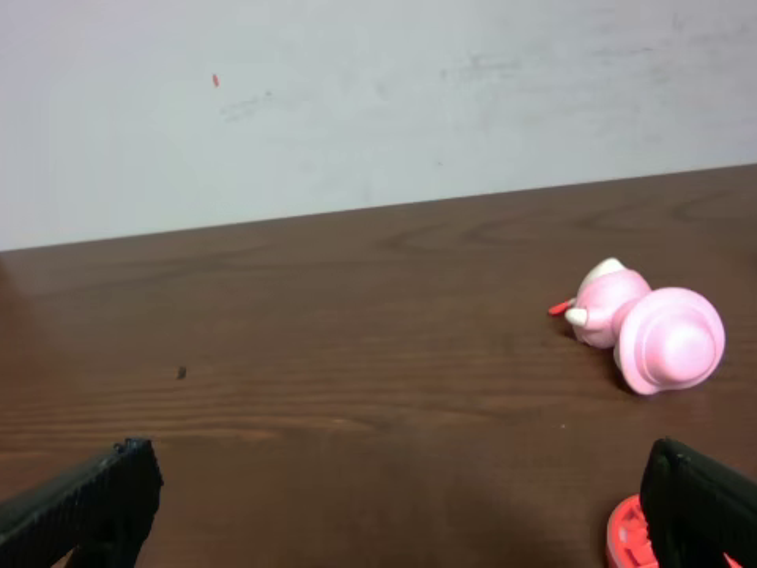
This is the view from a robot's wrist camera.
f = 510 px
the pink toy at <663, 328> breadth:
2.2 in
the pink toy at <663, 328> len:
3.8 in
